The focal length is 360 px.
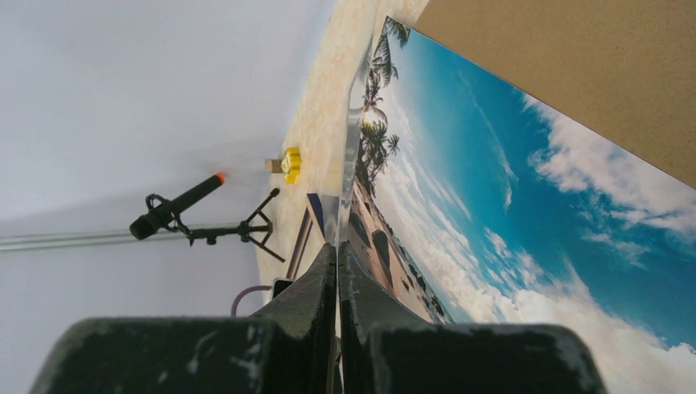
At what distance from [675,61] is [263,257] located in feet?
3.148

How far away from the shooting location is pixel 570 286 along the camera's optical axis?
0.719 ft

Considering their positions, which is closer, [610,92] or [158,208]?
[610,92]

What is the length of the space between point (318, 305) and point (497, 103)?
0.238 m

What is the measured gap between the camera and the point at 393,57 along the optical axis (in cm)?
38.2

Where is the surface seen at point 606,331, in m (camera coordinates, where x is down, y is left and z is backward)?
(0.075, -0.148, -0.201)

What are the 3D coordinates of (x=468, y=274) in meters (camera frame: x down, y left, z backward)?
(0.063, -0.101, -0.297)

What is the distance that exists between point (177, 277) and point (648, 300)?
108.8cm

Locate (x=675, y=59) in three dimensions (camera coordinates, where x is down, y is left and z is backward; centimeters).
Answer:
(-6.8, -15.8, -17.0)

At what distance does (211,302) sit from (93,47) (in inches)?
28.75

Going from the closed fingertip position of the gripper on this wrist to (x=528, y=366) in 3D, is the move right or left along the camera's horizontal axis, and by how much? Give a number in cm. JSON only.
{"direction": "right", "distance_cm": 2.0}

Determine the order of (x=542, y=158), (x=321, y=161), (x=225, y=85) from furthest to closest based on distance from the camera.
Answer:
(x=225, y=85)
(x=321, y=161)
(x=542, y=158)

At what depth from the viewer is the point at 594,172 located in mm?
205

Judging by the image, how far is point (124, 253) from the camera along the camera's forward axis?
1.014 m

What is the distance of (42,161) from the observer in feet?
2.345

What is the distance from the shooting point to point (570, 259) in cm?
21.9

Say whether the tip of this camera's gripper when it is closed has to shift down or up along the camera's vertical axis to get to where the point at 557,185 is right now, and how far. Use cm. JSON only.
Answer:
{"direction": "up", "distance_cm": 3.0}

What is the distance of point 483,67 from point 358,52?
0.229m

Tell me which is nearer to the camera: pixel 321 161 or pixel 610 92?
pixel 610 92

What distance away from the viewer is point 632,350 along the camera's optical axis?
19.0cm

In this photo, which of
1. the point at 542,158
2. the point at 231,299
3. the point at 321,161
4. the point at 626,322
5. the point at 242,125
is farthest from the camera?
the point at 231,299

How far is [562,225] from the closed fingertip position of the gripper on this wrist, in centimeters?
15.8

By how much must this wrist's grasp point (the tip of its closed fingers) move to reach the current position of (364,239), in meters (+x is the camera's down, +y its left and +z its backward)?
(0.031, -0.025, -0.307)

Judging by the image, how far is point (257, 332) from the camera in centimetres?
3.3

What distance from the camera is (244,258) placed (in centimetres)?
113.1

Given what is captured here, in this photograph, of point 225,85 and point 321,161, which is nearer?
point 321,161

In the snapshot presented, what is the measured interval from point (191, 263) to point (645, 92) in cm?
111.2
